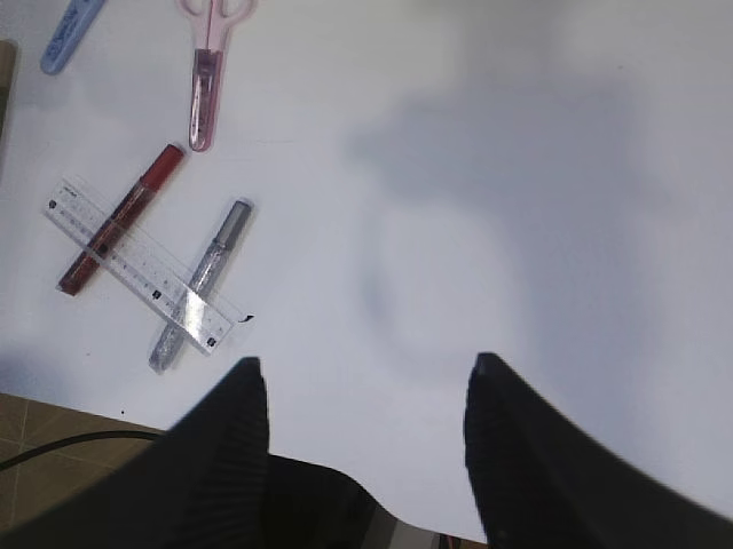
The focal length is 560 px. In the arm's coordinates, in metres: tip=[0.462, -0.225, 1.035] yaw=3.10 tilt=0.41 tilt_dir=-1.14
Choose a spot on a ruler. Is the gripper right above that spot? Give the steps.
Ruler: at (135, 262)
Spot straight below the gripper: (429, 267)
Gap right in the image ≈ -0.202 m
Gap up in the image ≈ 0.002 m
Image right, in the arm's axes = (cos(yaw), sin(yaw)) = (cos(3.10), sin(3.10)) = (-0.999, 0.042)
Image up, in the arm's axes = (-sin(yaw), cos(yaw)) = (-0.042, -0.999)
Move = gap right · image right + gap up · image up = -0.202 · (-0.999, 0.042) + 0.002 · (-0.042, -0.999) = (0.202, -0.010) m
Goal = tip + move = (0.462, -0.225) + (0.202, -0.010) = (0.664, -0.235) m
Length of the move = √(0.202² + (-0.010)²) = 0.202 m
Lined up (within 0.02 m)? 0.202 ≥ 0.02, so no
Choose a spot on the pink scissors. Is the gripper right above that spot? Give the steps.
Pink scissors: at (210, 23)
Spot straight below the gripper: (429, 267)
Gap right in the image ≈ -0.151 m
Gap up in the image ≈ 0.165 m
Image right, in the arm's axes = (cos(yaw), sin(yaw)) = (cos(3.10), sin(3.10)) = (-0.999, 0.042)
Image up, in the arm's axes = (-sin(yaw), cos(yaw)) = (-0.042, -0.999)
Move = gap right · image right + gap up · image up = -0.151 · (-0.999, 0.042) + 0.165 · (-0.042, -0.999) = (0.144, -0.171) m
Goal = tip + move = (0.462, -0.225) + (0.144, -0.171) = (0.606, -0.396) m
Length of the move = √(0.144² + (-0.171)²) = 0.224 m
Lined up (within 0.02 m)? 0.224 ≥ 0.02, so no
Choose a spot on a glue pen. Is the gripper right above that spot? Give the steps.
Glue pen: at (151, 182)
Spot straight below the gripper: (429, 267)
Gap right in the image ≈ -0.189 m
Gap up in the image ≈ 0.056 m
Image right, in the arm's axes = (cos(yaw), sin(yaw)) = (cos(3.10), sin(3.10)) = (-0.999, 0.042)
Image up, in the arm's axes = (-sin(yaw), cos(yaw)) = (-0.042, -0.999)
Move = gap right · image right + gap up · image up = -0.189 · (-0.999, 0.042) + 0.056 · (-0.042, -0.999) = (0.186, -0.064) m
Goal = tip + move = (0.462, -0.225) + (0.186, -0.064) = (0.648, -0.289) m
Length of the move = √(0.186² + (-0.064)²) = 0.197 m
Lined up (within 0.02 m)? 0.197 ≥ 0.02, so no
